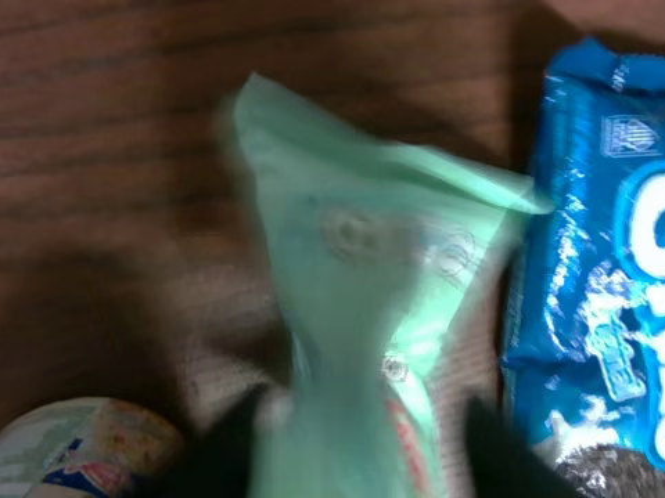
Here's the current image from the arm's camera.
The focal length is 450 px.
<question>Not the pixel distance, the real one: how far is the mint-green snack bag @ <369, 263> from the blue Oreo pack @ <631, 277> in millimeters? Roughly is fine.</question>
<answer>About 75 millimeters</answer>
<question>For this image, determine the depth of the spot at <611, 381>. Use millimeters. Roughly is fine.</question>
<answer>About 129 millimeters</answer>
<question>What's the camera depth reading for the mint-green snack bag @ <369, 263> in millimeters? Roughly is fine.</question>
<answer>About 129 millimeters</answer>
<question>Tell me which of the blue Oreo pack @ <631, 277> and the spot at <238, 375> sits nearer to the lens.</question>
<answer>The blue Oreo pack @ <631, 277></answer>
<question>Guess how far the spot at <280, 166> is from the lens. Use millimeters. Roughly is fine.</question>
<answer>About 127 millimeters</answer>
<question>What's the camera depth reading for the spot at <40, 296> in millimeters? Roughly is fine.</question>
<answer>About 138 millimeters</answer>
